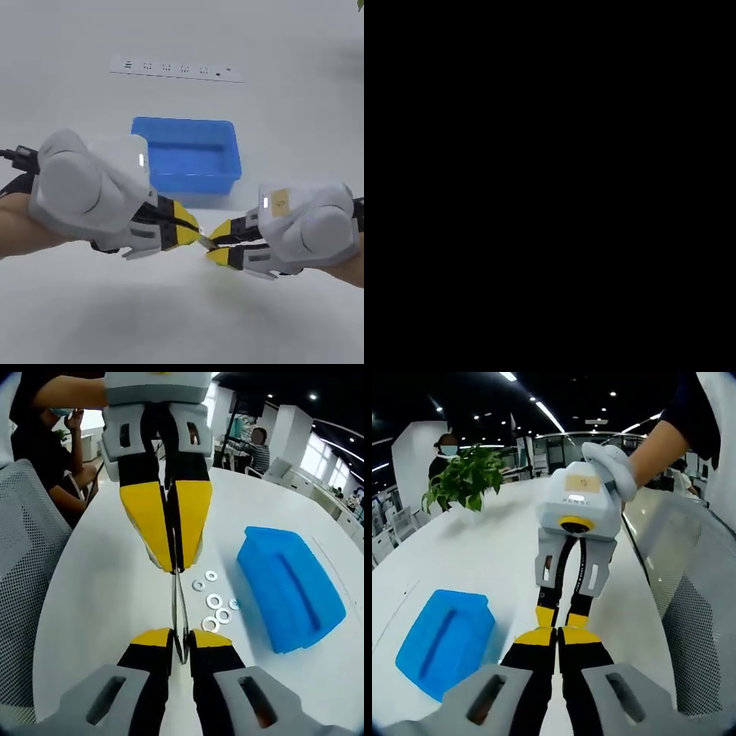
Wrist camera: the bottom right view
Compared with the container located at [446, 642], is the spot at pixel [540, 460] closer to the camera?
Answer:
No.
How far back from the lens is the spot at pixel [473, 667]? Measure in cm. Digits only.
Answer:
15.3
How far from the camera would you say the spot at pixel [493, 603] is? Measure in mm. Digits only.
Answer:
268
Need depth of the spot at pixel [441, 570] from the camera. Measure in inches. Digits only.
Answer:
14.7
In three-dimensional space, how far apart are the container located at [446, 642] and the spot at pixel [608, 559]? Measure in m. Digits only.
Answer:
0.279
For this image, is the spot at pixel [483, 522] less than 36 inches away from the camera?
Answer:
Yes.
